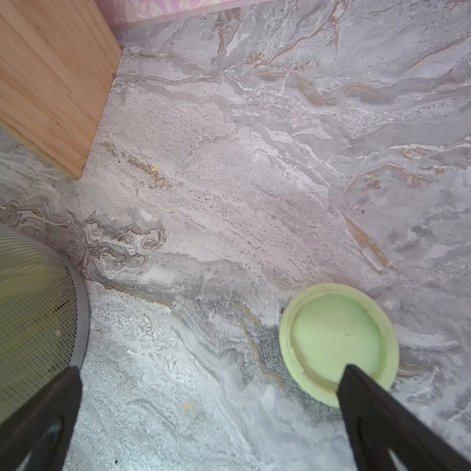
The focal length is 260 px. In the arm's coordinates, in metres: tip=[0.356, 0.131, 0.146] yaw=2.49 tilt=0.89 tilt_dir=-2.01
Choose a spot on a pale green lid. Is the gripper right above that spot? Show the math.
Pale green lid: at (335, 327)
Going straight down, the gripper lands at: (249, 365)
Error right in the image ≈ 0.068 m
Error up in the image ≈ 0.027 m
Image right, in the arm's axes = (cos(yaw), sin(yaw)) = (cos(2.49), sin(2.49)) = (-0.795, 0.606)
Image up, in the arm's axes = (-sin(yaw), cos(yaw)) = (-0.606, -0.795)
Move = error right × image right + error up × image up = 0.068 × (-0.795, 0.606) + 0.027 × (-0.606, -0.795) = (-0.070, 0.020) m
Target = tip + move = (0.356, 0.131) + (-0.070, 0.020) = (0.286, 0.151) m
Distance to move = √((-0.070)² + 0.020²) = 0.073 m
Lined up (within 0.02 m)? 0.073 ≥ 0.02, so no
